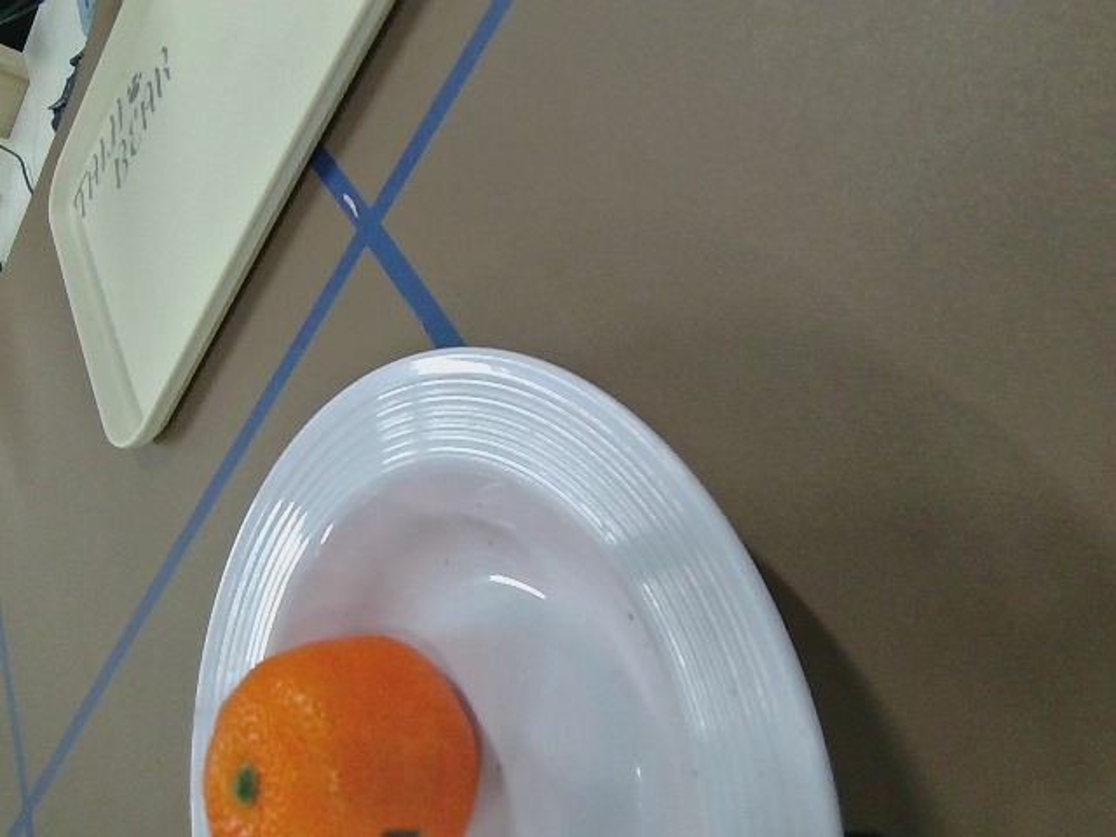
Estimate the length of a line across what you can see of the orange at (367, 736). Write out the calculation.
Physical span ≈ 6.5 cm
Edge pixels: (213, 736), (475, 736)
Span in pixels = 475 − 213 = 262 px
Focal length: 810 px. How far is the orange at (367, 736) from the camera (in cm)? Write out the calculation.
Depth = focal length × physical span ÷ span in pixels = 810 × 6.5 ÷ 262 = 20.1 cm
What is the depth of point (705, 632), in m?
0.155
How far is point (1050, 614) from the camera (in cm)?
14.6
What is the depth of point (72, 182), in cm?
53.1
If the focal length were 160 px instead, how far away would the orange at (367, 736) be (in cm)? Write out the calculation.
Depth = focal length × physical span ÷ span in pixels = 160 × 6.5 ÷ 262 = 4.0 cm
